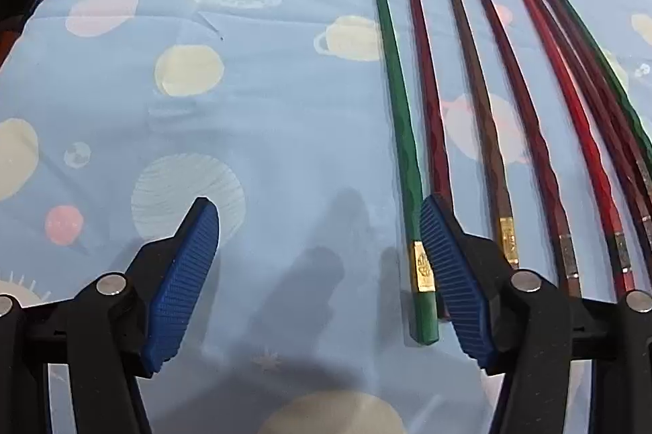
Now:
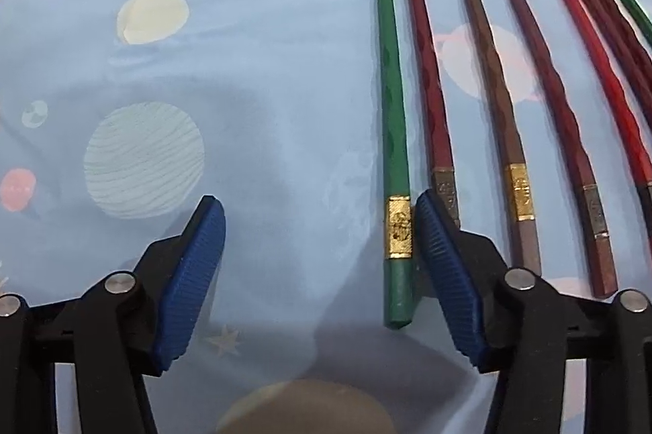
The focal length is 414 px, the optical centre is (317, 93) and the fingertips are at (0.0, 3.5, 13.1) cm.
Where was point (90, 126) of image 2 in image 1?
[135, 171]
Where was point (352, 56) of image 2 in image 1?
[371, 122]
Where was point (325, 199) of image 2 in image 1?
[349, 244]
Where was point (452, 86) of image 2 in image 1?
[454, 150]
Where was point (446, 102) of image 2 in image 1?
[449, 164]
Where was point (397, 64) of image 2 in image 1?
[410, 129]
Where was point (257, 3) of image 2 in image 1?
[286, 65]
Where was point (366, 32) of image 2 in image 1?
[382, 99]
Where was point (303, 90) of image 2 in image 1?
[329, 150]
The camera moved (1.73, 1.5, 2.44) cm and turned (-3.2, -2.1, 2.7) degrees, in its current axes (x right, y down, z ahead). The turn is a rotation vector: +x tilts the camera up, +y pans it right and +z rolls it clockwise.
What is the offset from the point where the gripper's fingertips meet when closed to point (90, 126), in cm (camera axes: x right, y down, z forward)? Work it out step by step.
In image 1: (135, 171)
Lens distortion: too large to triangulate
Estimated depth ~ 14.3 cm
Right of the camera ~ -8.8 cm
Down from the camera ~ 1.3 cm
From the fingertips = (right, down, depth) - fingertips = (-8.8, 1.3, 14.3) - (0.0, 3.5, 13.1) = (-8.8, -2.2, 1.2) cm
Between the fingers? no
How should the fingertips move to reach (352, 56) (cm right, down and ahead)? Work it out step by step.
In image 1: (371, 122)
Lens distortion: small
With the camera's turn undone = (371, 122) rotated by (3.2, 2.1, -2.7) degrees = (387, 96)
Parallax in y = 96 - 56 = 40 px
Pixels from centre = 96 - 93 = 3 px
Depth = (focal length * move down - pixels from centre * move ahead) / parallax = (414 * 1.5 - 3 * 2.44) / 40 = (621 - 7.32) / 40 = 613.68 / 40 = 15.3 cm
Right of the camera = (x - centre x) * depth / focal length = (352 - 317) * 15.3 / 414 = 1.3 cm
Down from the camera = (y - centre y) * depth / focal length = (56 - 93) * 15.3 / 414 = -1.4 cm
From the fingertips = (right, down, depth) - fingertips = (1.3, -1.4, 15.3) - (0.0, 3.5, 13.1) = (1.3, -4.9, 2.2) cm
Between the fingers? no
